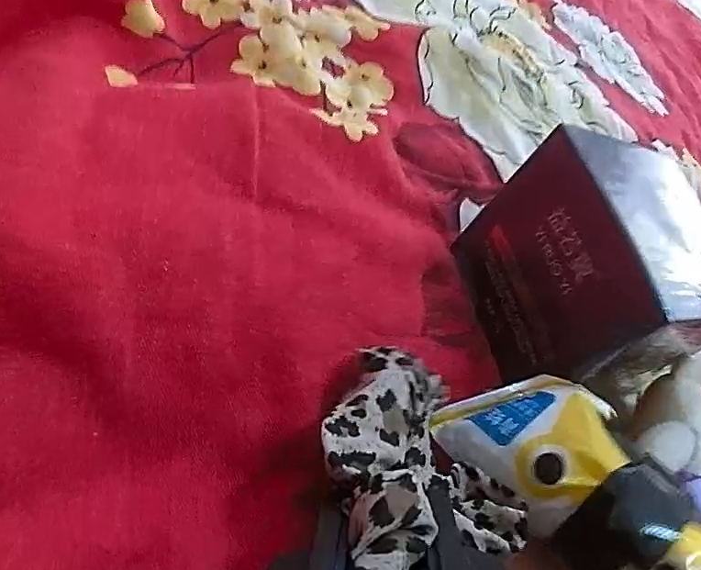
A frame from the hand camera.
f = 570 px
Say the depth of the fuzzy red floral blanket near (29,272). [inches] I'd say 4.8 inches.
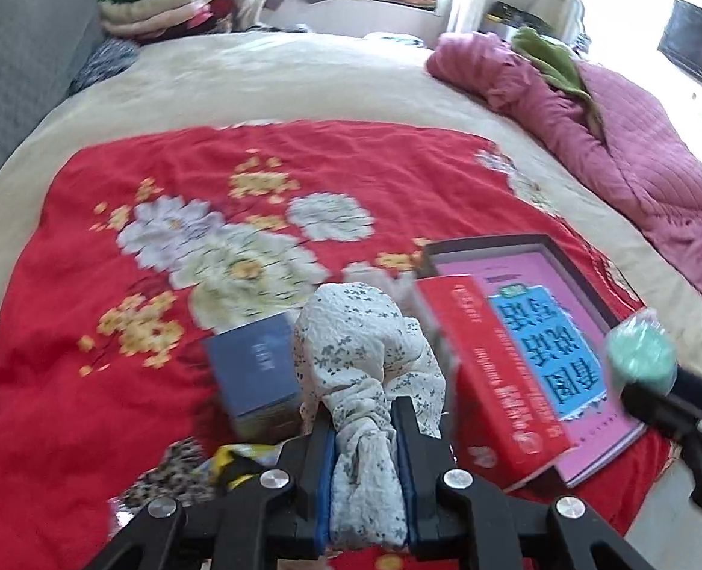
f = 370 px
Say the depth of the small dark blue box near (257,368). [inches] I'd say 10.1 inches.
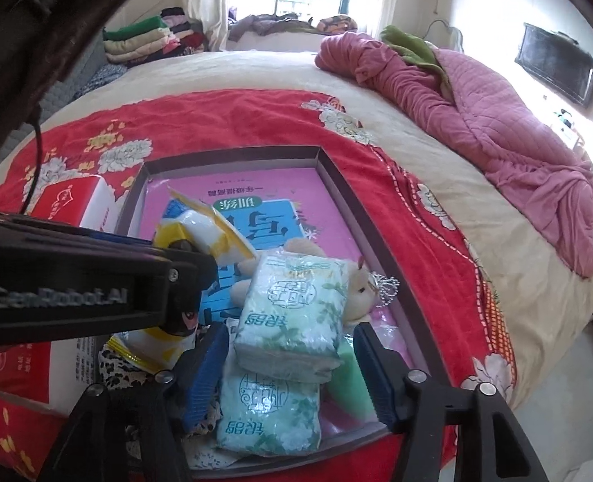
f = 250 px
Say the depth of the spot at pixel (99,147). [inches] I'd say 13.7 inches.
